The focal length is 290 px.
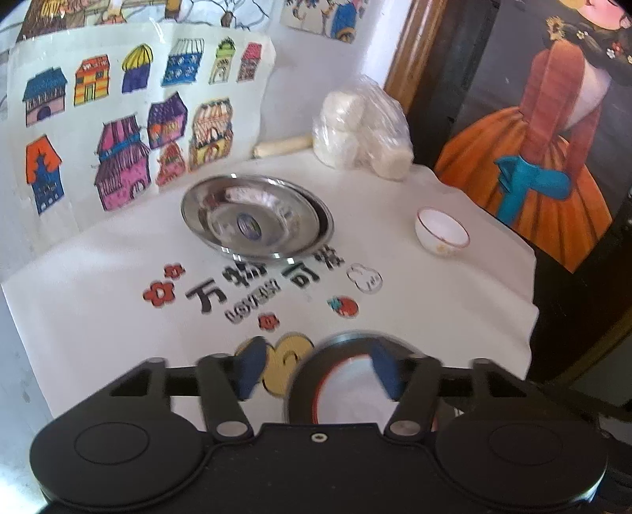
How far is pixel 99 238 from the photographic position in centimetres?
26.6

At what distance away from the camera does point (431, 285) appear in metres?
0.362

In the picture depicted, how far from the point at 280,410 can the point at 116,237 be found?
10.06 inches

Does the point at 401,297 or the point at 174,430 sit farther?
the point at 401,297

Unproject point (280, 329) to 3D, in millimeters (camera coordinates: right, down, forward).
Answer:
(-35, 51, 264)

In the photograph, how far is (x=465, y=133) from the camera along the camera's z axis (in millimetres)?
747

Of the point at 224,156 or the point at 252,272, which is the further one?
the point at 224,156

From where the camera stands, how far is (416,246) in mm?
415

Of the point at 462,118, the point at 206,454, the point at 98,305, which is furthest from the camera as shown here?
the point at 462,118

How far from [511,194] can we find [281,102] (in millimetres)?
734

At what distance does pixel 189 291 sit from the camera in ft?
0.864

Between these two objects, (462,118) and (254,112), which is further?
(462,118)

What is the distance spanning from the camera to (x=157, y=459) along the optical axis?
4.4cm

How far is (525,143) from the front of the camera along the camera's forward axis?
65.1 cm

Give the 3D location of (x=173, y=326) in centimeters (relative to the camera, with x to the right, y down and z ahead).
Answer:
(-12.7, 4.7, 23.4)

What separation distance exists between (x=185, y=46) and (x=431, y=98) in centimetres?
75.5

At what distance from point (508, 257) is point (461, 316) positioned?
249 millimetres

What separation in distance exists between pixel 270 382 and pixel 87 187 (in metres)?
0.290

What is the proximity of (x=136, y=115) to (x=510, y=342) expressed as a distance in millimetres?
538

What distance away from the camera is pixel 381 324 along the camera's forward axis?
29.8 centimetres

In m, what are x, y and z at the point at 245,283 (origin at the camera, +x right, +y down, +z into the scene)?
(-0.073, 0.011, 0.290)

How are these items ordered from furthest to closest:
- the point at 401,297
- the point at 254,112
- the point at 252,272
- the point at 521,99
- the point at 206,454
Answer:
the point at 521,99 > the point at 254,112 > the point at 401,297 > the point at 252,272 > the point at 206,454

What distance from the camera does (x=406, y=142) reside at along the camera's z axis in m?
0.510
